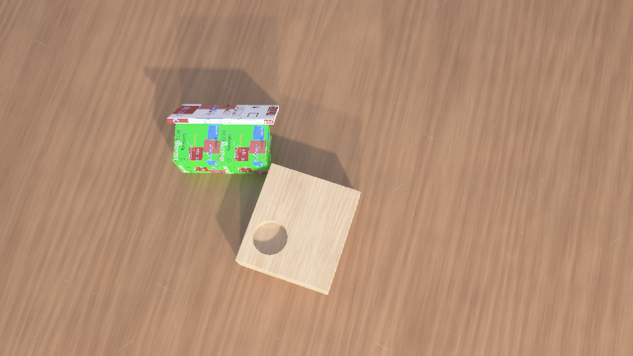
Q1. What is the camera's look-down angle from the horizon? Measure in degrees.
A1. approx. 74°

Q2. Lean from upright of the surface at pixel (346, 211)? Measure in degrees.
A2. approx. 90°

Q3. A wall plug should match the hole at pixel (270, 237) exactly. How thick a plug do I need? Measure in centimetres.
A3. approx. 4.0cm

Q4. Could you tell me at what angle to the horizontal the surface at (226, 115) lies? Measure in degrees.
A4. approx. 53°

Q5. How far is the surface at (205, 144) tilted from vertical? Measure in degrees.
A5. approx. 90°

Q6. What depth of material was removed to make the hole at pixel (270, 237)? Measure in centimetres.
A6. approx. 1.4cm

